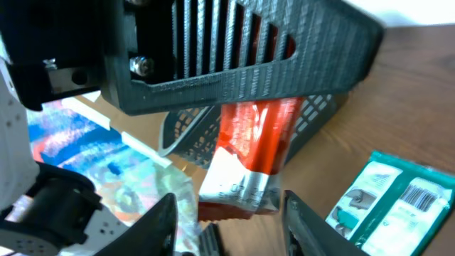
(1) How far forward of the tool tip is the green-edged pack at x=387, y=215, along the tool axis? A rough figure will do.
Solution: 20 cm.
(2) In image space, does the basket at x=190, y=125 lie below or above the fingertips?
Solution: Above.
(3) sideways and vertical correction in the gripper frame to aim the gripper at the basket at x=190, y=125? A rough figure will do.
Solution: 7 cm left and 12 cm down.
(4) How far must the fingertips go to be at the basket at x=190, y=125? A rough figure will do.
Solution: 39 cm.
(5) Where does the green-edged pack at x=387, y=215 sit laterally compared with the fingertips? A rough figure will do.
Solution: 25 cm right.
